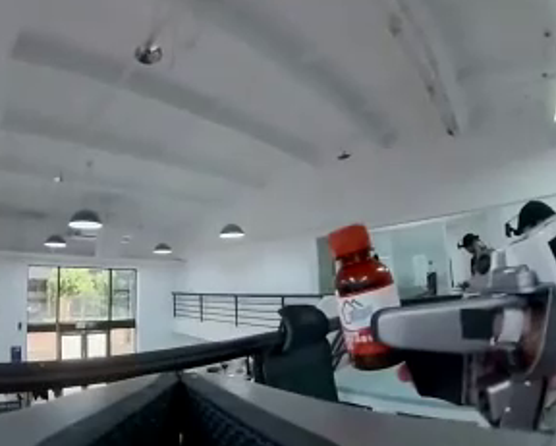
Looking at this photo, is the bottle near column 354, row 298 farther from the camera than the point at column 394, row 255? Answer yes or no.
No.
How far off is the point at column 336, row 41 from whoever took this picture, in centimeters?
Maybe 301.9 centimeters.
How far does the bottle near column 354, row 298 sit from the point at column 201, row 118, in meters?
~4.366 meters
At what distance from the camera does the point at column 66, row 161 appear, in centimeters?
That's 410.3 centimeters.
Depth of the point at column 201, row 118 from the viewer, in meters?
Estimated at 4.095 meters.
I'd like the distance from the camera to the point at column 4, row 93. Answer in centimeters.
It's roughly 239.1 centimeters from the lens.
